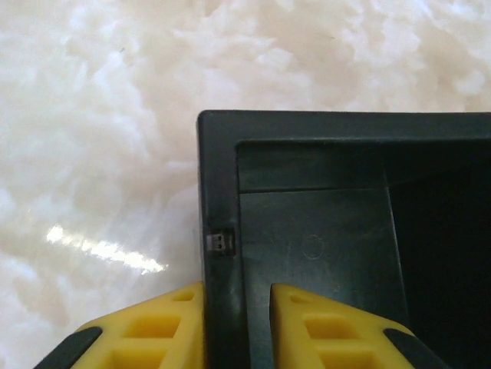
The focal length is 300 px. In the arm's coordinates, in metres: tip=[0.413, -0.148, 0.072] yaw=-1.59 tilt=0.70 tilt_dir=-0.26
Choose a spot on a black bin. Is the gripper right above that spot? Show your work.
Black bin: at (222, 231)
Spot straight below the gripper: (243, 297)
Error right in the image ≈ -0.010 m
Error up in the image ≈ 0.018 m
Image right, in the arm's axes = (cos(yaw), sin(yaw)) = (cos(-1.59), sin(-1.59)) = (-0.019, -1.000)
Image up, in the arm's axes = (-sin(yaw), cos(yaw)) = (1.000, -0.019)
Move = error right * image right + error up * image up = -0.010 * (-0.019, -1.000) + 0.018 * (1.000, -0.019) = (0.018, 0.010) m
Target = tip + move = (0.413, -0.148) + (0.018, 0.010) = (0.431, -0.138) m
Distance to move = sqrt(0.018^2 + 0.010^2) = 0.021 m
Lined up (within 0.02 m)? 0.021 >= 0.02, so no
